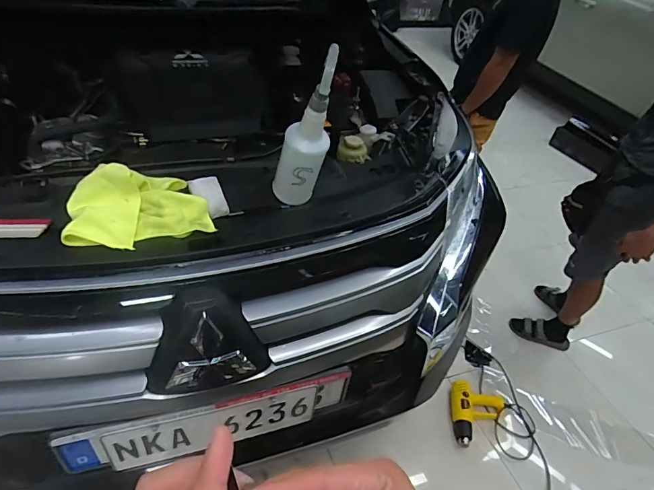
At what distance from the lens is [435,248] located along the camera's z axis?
0.901m

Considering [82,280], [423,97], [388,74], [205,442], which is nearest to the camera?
[82,280]

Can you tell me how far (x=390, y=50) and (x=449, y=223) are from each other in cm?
73.4

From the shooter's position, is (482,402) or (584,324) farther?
(584,324)

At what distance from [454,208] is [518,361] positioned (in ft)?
4.164

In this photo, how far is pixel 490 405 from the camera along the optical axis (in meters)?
1.696

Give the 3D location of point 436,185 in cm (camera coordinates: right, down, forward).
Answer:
(23.7, -13.1, 93.2)

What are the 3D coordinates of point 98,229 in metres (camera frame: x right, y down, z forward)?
(-0.382, -0.026, 0.671)

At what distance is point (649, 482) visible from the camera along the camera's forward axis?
1.556 metres

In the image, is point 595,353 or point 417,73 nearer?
point 417,73

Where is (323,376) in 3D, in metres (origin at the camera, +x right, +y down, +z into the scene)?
(-0.008, 0.253, 0.804)

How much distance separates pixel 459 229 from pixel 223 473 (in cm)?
88.3

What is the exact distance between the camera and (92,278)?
0.630 meters

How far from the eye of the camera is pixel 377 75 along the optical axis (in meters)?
1.354

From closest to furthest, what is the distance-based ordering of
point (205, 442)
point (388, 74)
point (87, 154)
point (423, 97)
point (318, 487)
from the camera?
1. point (318, 487)
2. point (205, 442)
3. point (87, 154)
4. point (423, 97)
5. point (388, 74)

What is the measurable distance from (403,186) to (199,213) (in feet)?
1.369

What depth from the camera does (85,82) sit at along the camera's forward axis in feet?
4.455

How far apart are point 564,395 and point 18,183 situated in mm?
1984

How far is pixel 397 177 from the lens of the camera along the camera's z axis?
2.947 ft

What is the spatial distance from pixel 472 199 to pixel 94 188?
85.0 cm

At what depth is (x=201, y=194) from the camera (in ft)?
2.656

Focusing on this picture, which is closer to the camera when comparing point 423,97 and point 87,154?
point 87,154

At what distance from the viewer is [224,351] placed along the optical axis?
27.56 inches
